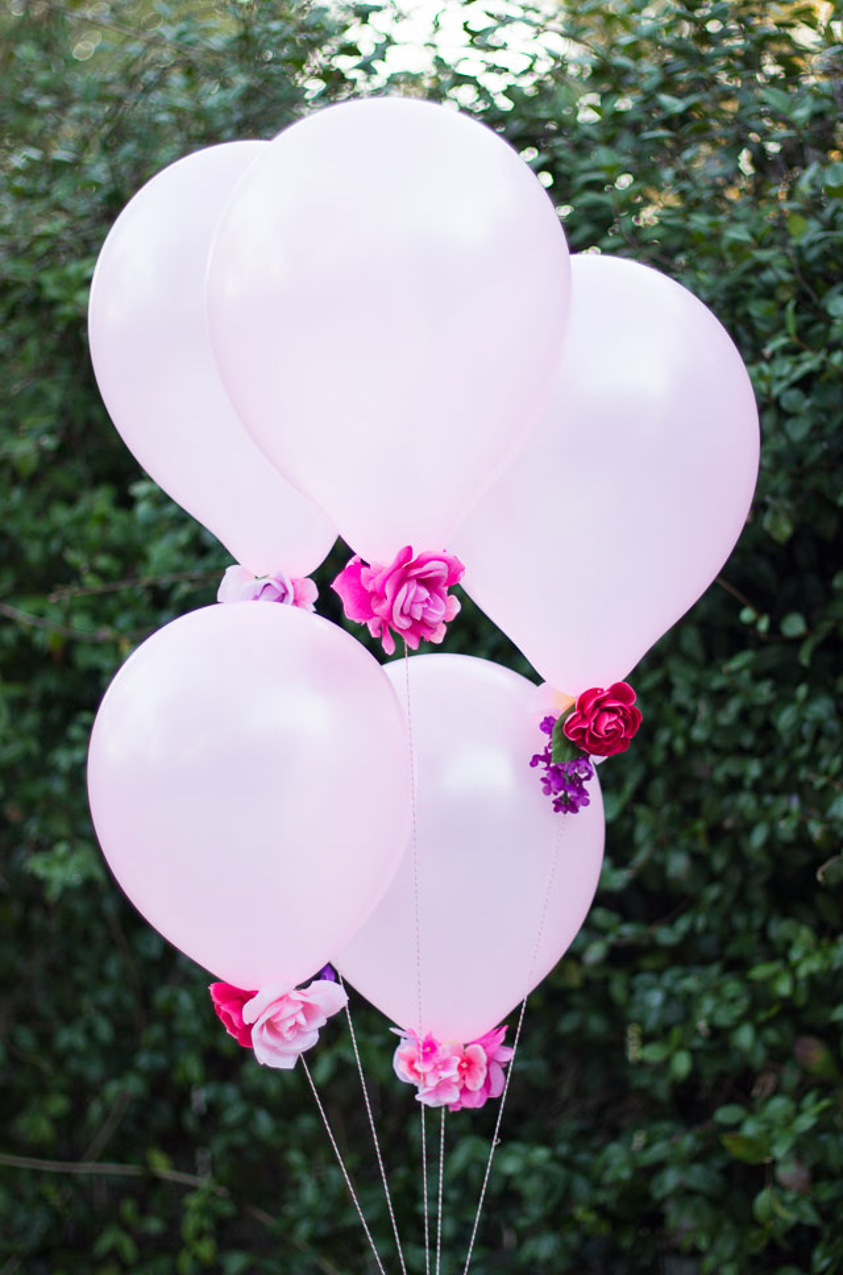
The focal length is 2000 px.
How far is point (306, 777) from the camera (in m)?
1.546
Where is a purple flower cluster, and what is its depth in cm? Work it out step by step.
Location: (563, 776)
Edges: (542, 722), (577, 810)
Apparent span = √((577 − 542)² + (810 − 722)²) = 95 px
Physical span ≈ 8.0 cm
Depth = focal length × physical span / apparent span = 2000 × 8.0 / 95 = 168.4 cm
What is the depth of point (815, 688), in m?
2.183
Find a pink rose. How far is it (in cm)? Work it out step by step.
Location: (402, 596)
Edges: (341, 598), (456, 598)
Apparent span = 456 − 341 = 115 px
Physical span ≈ 8.8 cm
Depth = focal length × physical span / apparent span = 2000 × 8.8 / 115 = 153.0 cm
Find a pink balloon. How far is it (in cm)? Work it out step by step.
Location: (390, 315)
Edges: (386, 98), (390, 556)
Apparent span = √((390 − 386)² + (556 − 98)²) = 458 px
Physical span ≈ 34.3 cm
Depth = focal length × physical span / apparent span = 2000 × 34.3 / 458 = 149.8 cm
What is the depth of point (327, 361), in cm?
148.6
